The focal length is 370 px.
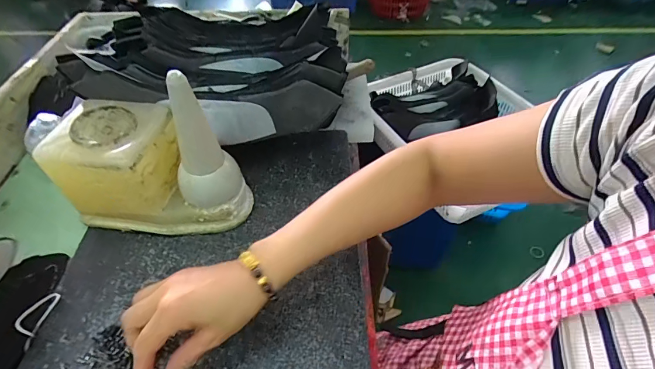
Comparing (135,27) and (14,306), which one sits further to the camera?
(135,27)

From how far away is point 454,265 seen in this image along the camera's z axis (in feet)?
4.14

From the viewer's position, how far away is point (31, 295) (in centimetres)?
43.1

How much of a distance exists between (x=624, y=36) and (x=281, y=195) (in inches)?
73.38

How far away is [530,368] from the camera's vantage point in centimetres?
23.1

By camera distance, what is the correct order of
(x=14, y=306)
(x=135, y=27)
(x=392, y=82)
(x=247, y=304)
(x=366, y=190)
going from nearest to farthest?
(x=247, y=304), (x=366, y=190), (x=14, y=306), (x=135, y=27), (x=392, y=82)

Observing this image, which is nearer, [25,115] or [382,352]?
[382,352]

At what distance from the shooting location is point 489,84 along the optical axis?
0.87 meters

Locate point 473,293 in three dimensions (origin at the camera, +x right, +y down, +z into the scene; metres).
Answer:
(0.498, 0.370, 1.275)

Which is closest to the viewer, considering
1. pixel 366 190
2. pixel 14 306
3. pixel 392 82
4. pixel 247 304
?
pixel 247 304

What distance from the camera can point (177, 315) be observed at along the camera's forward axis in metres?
0.30

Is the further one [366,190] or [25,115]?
[25,115]

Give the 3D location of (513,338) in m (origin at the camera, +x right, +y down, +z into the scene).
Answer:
(0.126, 0.105, 0.255)

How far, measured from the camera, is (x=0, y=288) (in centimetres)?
43.8

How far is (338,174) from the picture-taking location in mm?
519

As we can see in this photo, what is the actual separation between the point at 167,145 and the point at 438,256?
3.398ft

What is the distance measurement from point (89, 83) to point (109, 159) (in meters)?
0.12

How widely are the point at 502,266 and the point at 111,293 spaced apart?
3.833 feet

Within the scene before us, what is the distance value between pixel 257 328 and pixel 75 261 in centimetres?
23.4

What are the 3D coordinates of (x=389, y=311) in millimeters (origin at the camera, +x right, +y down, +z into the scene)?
(187, 382, 1124)

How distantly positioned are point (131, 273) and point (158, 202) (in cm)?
8.6

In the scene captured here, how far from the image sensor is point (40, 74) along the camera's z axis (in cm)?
60.3

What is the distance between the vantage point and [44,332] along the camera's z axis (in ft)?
1.24
